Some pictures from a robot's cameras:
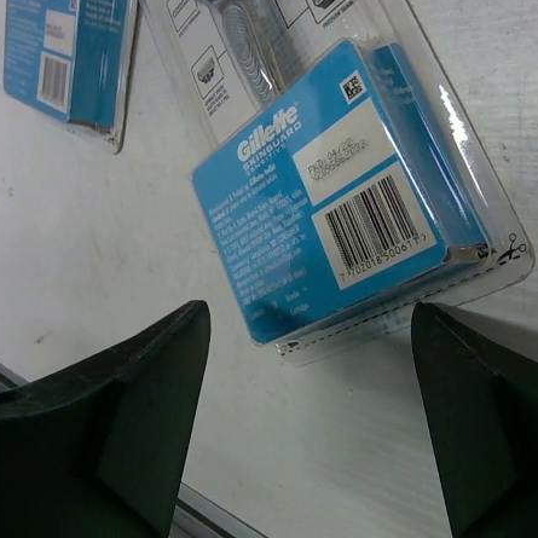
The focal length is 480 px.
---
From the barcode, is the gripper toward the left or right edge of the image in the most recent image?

Right

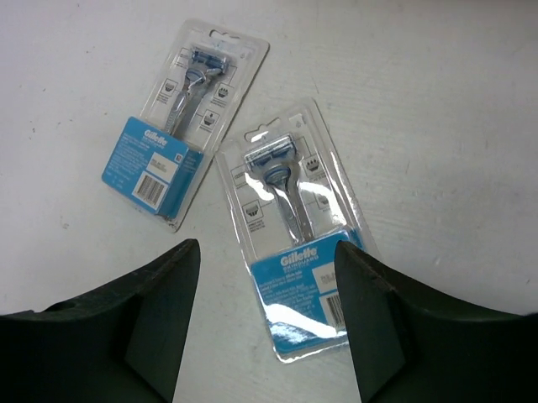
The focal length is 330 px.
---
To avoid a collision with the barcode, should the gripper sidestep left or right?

Right

